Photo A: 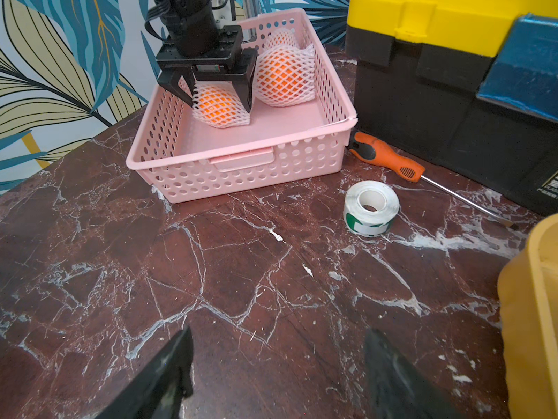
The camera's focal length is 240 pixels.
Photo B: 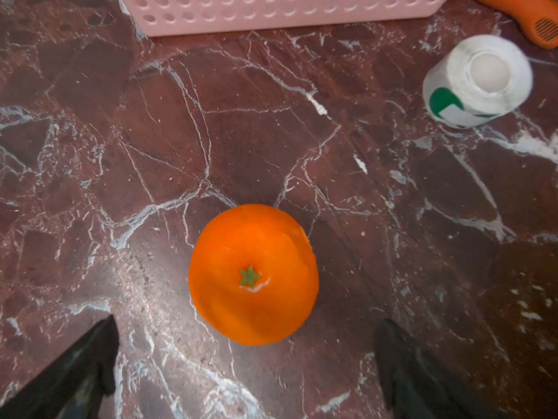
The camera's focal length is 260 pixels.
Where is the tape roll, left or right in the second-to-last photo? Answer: right
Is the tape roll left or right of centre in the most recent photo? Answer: right
